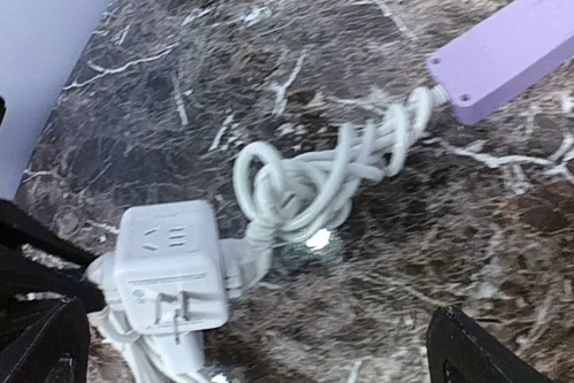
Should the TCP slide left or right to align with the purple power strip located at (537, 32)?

Right!

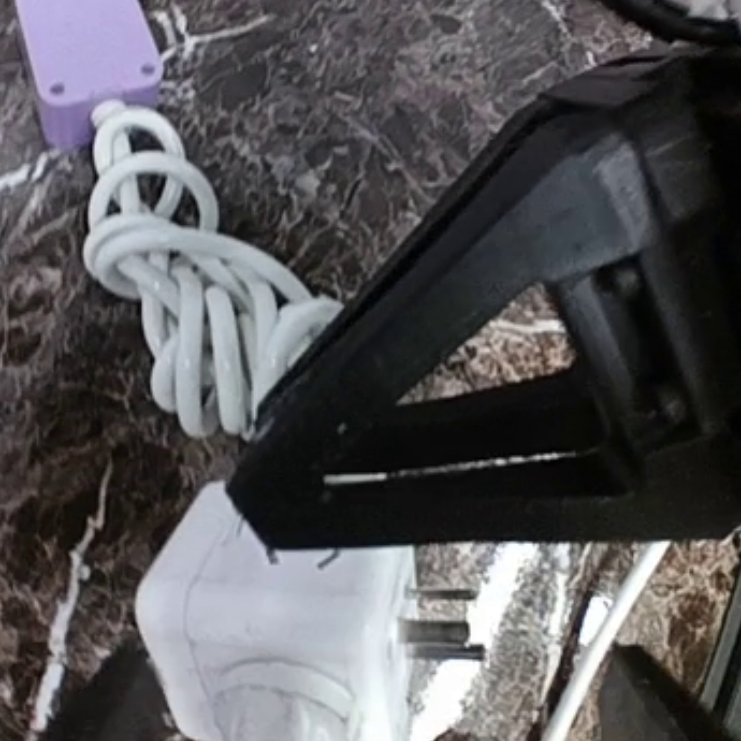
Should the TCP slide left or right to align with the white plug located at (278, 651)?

Left!

